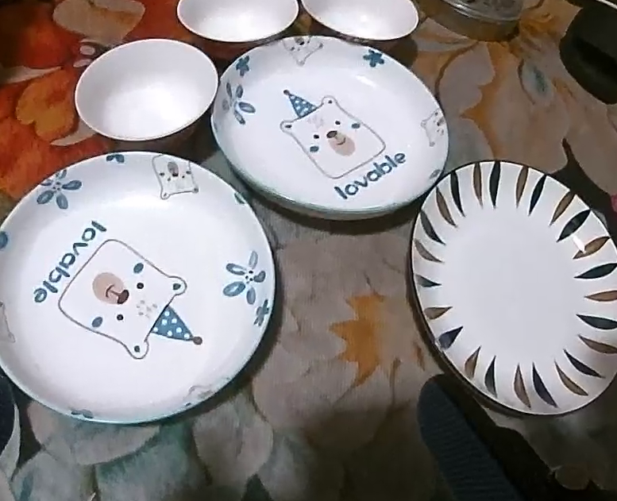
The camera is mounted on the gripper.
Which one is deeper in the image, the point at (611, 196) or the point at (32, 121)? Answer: point at (611, 196)
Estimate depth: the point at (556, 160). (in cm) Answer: 43.2
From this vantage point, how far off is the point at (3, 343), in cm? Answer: 25.0
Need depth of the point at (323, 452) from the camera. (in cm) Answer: 28.1
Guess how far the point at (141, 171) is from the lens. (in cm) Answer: 32.3
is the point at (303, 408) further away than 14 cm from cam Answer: Yep.
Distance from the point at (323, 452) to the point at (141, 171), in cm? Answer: 22.3
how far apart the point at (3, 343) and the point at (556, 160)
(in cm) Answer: 48.6
